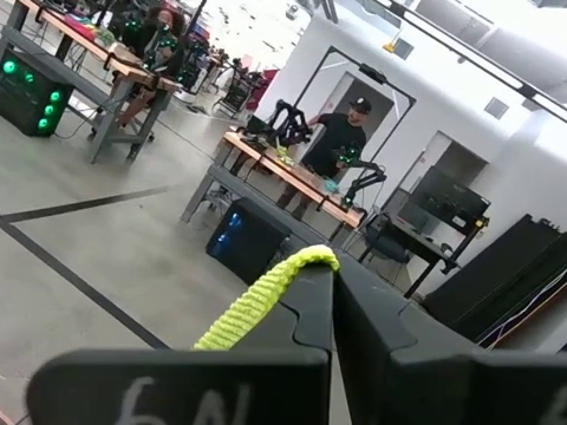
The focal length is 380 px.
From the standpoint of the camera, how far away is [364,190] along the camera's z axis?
11.213 ft

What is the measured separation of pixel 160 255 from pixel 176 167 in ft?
6.11

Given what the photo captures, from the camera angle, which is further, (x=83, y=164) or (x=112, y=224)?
(x=83, y=164)

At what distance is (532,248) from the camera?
4299mm

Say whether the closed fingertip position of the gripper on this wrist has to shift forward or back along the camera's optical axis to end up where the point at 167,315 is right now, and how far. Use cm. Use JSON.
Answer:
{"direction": "forward", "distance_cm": 199.1}

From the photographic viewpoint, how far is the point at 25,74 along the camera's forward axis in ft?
9.43

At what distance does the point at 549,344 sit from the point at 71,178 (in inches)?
193.68

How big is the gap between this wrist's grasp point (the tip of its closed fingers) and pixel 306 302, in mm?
36

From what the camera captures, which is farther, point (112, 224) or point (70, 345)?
point (112, 224)

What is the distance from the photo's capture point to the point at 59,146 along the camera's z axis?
3058 millimetres

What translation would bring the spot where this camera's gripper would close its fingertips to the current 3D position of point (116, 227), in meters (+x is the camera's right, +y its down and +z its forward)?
(-1.132, 0.080, 2.453)

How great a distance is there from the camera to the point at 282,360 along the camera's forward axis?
0.111 feet

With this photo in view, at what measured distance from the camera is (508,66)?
3.88 m

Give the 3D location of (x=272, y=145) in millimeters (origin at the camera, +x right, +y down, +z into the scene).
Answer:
(-96, -569, 3257)

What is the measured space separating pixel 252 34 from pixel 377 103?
2133 millimetres

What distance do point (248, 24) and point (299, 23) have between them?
26.65 inches

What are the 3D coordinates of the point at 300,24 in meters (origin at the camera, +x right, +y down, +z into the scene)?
(0.225, -2.471, 4.977)

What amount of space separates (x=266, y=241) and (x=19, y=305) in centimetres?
164.6

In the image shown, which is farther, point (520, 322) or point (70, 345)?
point (520, 322)

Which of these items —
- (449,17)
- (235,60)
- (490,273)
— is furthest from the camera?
(235,60)

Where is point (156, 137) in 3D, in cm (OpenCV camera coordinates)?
(-156.1, -92.4, 469.2)

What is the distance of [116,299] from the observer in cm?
199.3

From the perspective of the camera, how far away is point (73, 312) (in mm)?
1758

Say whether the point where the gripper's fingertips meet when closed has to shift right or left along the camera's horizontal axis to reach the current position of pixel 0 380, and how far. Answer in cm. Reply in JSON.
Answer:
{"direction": "left", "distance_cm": 35.8}

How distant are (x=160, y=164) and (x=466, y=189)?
2.92 m

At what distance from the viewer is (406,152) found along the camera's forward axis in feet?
15.72

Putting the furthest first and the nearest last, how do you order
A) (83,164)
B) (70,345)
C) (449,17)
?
(449,17) > (83,164) > (70,345)
